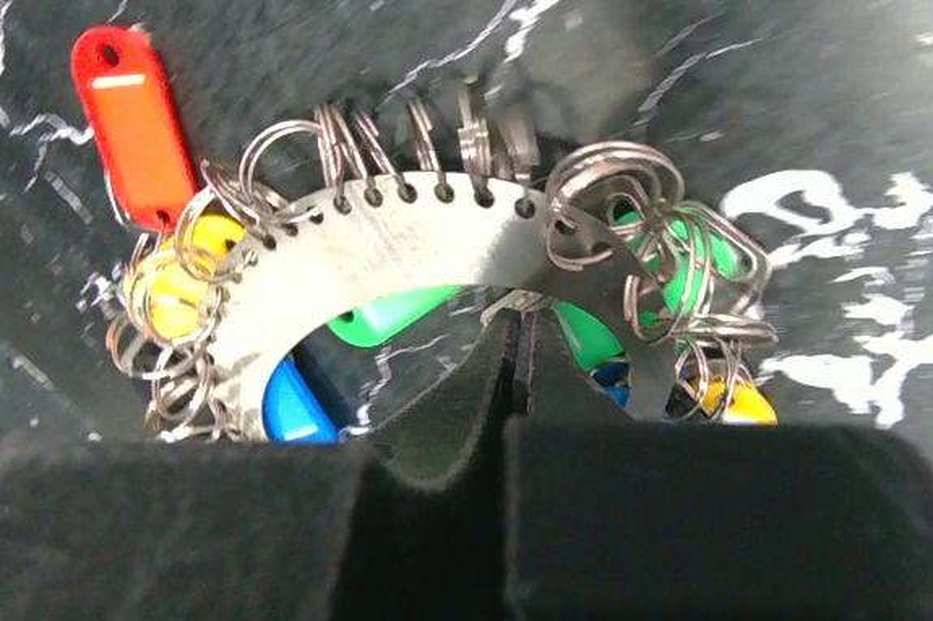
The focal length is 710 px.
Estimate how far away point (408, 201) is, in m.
0.138
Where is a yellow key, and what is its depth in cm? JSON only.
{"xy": [172, 289], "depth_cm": 17.6}
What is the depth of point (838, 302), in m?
0.135
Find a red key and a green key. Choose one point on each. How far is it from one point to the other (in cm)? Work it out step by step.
Red key: at (116, 64), depth ≈ 16.1 cm
Green key: at (364, 326), depth ≈ 16.0 cm
Difference in the image plane ≈ 8.4 cm
Depth difference = 16.1 − 16.0 = 0.1 cm
Distance = √(difference in the image plane² + depth difference²) = √(8.4² + 0.1²) = 8.4 cm
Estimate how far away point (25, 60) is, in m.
0.171
